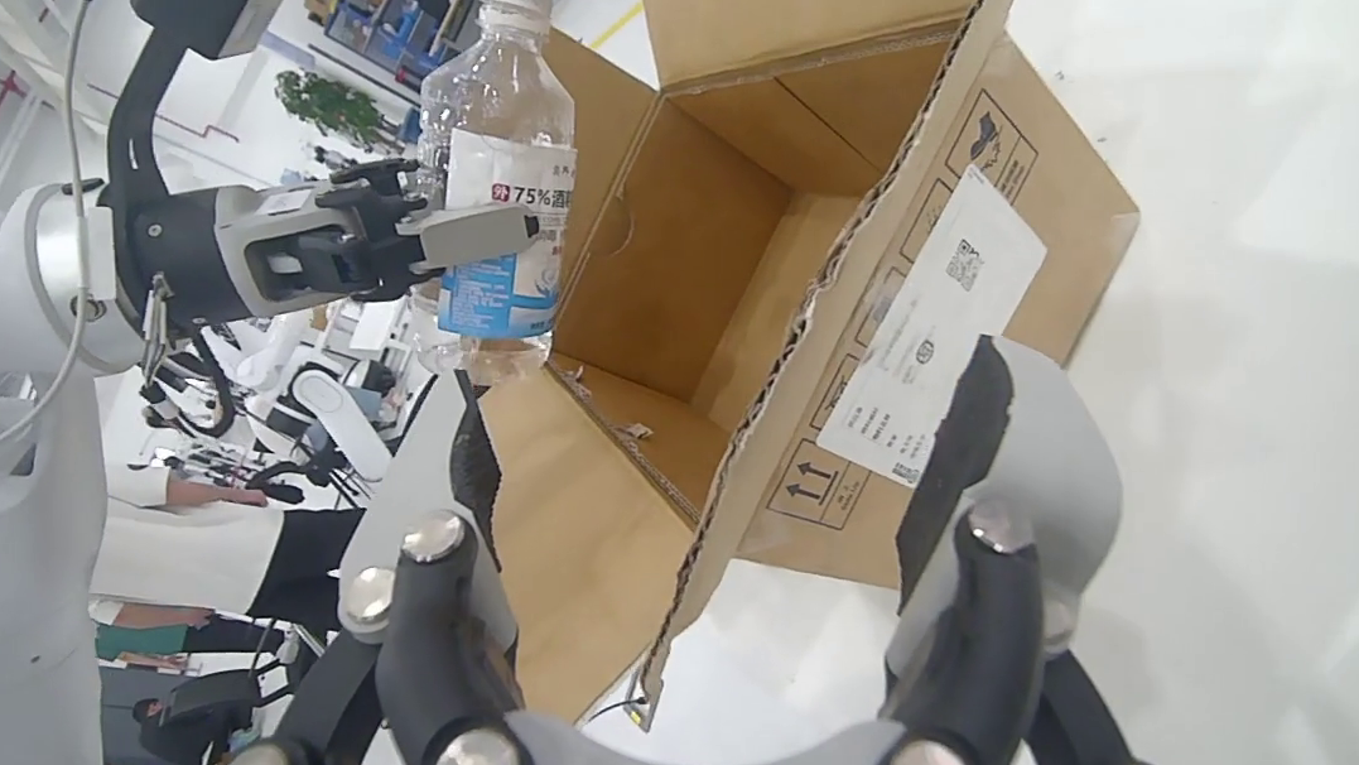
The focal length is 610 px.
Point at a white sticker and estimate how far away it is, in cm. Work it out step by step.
Position in the image: (931, 328)
Endpoints: (862, 466), (1010, 205)
Apparent size = √((1010 − 862)² + (466 − 205)²) = 300 px
Actual size ≈ 12.0 cm
Distance = focal length × actual size ÷ apparent size = 610 × 12.0 ÷ 300 = 24.4 cm
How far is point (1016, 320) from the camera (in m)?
0.264
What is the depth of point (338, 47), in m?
5.738
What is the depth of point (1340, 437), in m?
0.218
